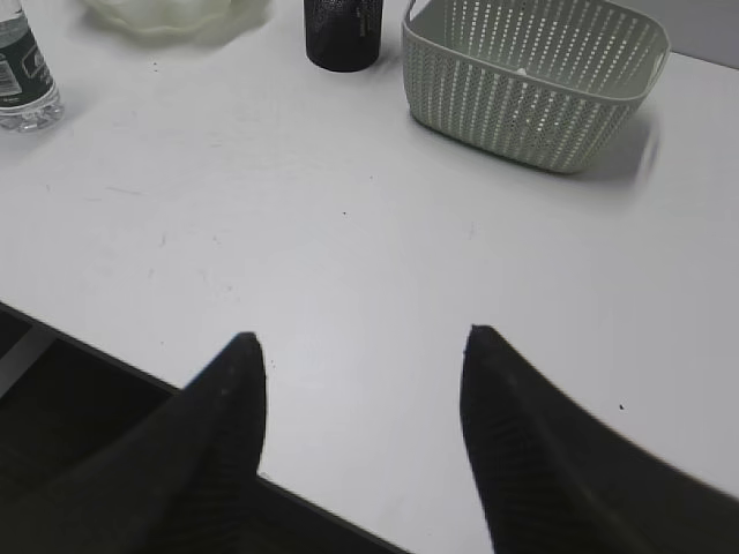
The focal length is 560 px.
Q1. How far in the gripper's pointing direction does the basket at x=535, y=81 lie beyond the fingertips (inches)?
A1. 12.7

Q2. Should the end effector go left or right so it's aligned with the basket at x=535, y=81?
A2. right

